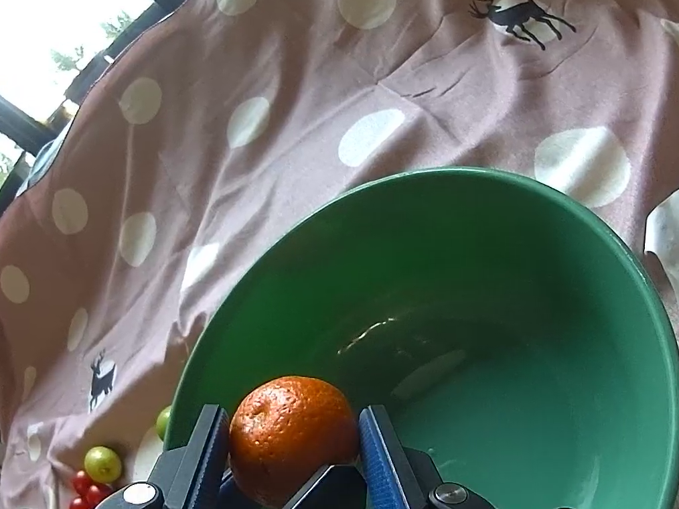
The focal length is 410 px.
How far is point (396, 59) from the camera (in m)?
0.343
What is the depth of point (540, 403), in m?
0.152
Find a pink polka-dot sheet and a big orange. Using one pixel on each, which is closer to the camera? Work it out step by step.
Pink polka-dot sheet: at (402, 9), depth ≈ 32.6 cm
Big orange: at (294, 426), depth ≈ 10.8 cm
Depths: 10.8 < 32.6
Closer: big orange
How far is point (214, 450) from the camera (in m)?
0.099
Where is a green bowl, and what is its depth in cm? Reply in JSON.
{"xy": [472, 302], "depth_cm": 18.6}
